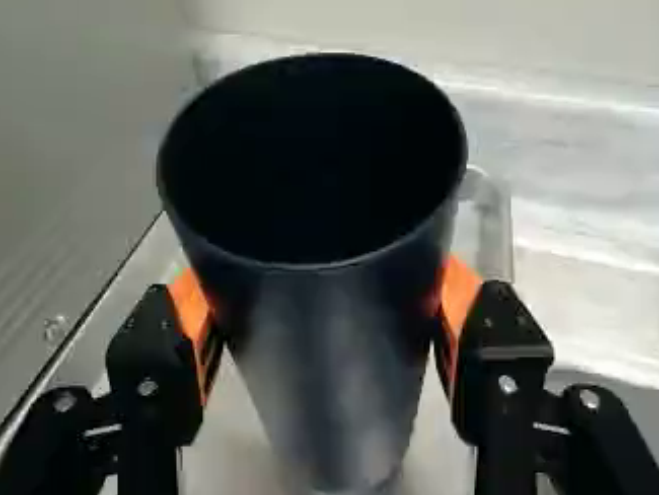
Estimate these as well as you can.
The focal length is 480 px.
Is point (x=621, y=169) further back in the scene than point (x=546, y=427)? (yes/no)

Yes.

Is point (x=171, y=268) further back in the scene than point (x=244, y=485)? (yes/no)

Yes.

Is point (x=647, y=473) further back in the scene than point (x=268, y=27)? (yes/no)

No.

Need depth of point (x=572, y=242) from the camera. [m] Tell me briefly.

0.355 m, roughly.

